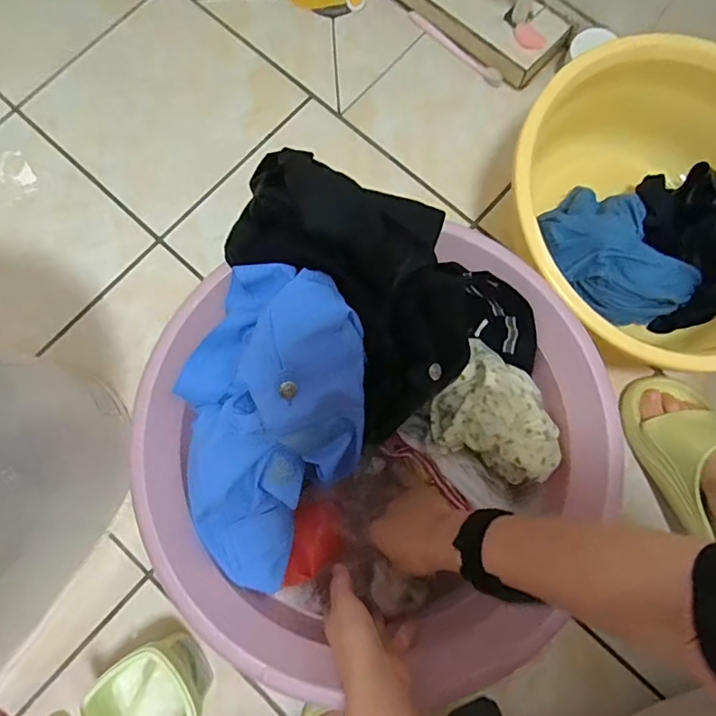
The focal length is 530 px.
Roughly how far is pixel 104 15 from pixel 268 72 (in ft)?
0.92

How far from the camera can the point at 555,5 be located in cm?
75.5

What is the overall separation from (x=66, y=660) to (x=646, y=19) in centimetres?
107.7

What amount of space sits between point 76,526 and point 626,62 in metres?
0.97

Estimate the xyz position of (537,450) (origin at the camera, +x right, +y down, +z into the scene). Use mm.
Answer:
(170, 88, 501)

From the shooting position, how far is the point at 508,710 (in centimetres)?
57.8

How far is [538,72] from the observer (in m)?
0.75

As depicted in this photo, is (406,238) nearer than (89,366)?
Yes

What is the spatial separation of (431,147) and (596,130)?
219mm

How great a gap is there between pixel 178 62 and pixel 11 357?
0.50m

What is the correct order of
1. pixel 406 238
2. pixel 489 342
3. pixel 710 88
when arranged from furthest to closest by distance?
pixel 710 88
pixel 489 342
pixel 406 238

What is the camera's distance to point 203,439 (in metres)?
0.47

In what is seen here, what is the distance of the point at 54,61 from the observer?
2.624 feet

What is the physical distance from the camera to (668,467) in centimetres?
61.9

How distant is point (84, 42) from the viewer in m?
0.81

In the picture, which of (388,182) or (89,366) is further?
(388,182)

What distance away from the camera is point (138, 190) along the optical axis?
0.75 metres

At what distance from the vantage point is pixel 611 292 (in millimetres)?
628

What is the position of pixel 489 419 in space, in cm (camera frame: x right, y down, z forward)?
(12.8, 6.0, 51.6)

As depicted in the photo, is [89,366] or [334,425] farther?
[89,366]

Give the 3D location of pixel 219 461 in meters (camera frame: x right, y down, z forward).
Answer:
(-0.122, 0.091, 0.463)

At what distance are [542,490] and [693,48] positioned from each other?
1.716 feet

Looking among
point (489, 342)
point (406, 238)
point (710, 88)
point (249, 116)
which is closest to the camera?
point (406, 238)
